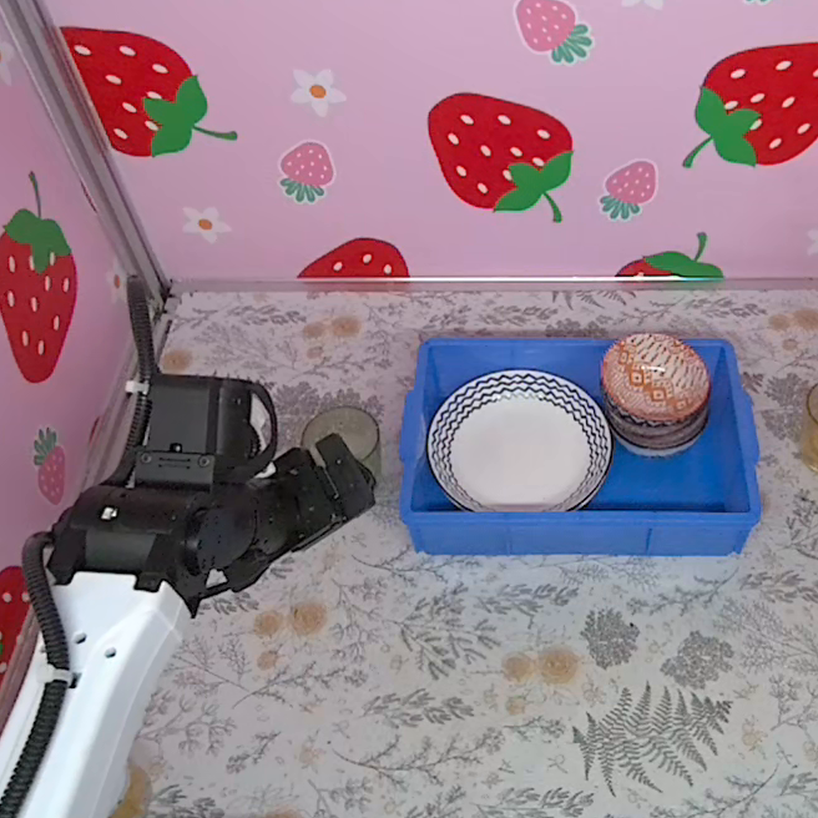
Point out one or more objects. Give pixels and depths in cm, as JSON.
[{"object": "black leaf pattern pink bowl", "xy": [662, 448], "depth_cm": 99.4}]
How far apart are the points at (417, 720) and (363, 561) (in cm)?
18.5
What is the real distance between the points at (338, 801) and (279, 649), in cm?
16.5
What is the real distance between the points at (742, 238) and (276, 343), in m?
0.635
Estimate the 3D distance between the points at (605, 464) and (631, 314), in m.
0.279
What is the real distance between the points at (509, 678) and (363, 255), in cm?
62.0
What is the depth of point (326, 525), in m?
0.675
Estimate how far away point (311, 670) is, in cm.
90.5
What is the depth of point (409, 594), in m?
0.960
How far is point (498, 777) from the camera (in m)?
0.841
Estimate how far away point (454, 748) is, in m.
0.859
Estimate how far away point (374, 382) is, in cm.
113.9
